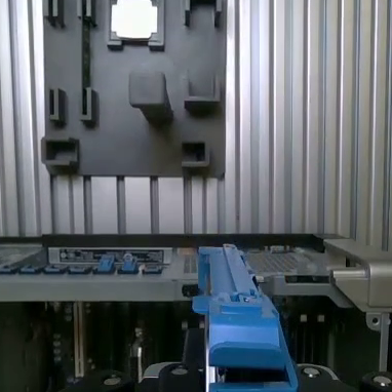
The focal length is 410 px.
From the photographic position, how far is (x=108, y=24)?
18.31 inches

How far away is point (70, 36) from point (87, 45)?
21 mm

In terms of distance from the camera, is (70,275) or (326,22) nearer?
(70,275)

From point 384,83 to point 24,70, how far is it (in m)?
0.426

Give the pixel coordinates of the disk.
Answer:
[238,307]

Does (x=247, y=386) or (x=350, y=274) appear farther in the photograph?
(x=350, y=274)

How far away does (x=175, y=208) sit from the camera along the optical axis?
1.580 ft

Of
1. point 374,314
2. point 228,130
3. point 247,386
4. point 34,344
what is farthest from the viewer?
point 228,130

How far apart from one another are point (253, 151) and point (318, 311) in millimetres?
202

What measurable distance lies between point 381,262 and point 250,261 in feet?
0.392

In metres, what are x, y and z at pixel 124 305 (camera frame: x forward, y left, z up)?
(0.460, 0.082, -0.125)

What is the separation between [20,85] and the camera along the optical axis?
476 mm

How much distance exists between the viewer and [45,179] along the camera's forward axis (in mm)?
474

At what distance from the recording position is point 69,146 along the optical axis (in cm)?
45.3

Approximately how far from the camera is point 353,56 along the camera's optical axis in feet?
1.629

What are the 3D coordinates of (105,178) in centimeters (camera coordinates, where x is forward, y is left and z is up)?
(47.8, 10.6, 2.1)

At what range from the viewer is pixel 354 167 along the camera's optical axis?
0.491m

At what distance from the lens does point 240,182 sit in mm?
485
